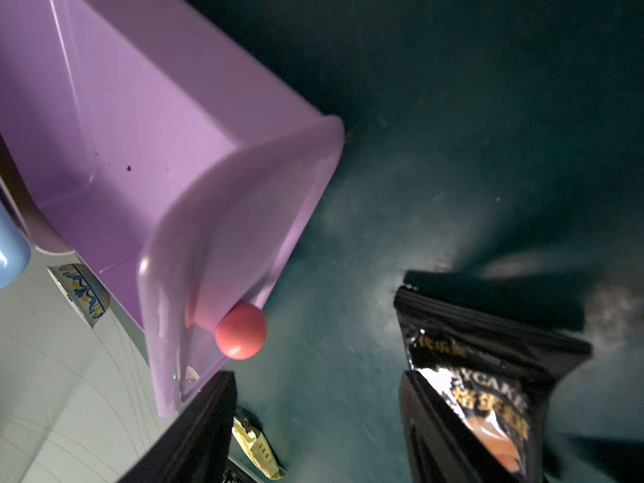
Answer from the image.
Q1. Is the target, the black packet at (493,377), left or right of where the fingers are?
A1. right

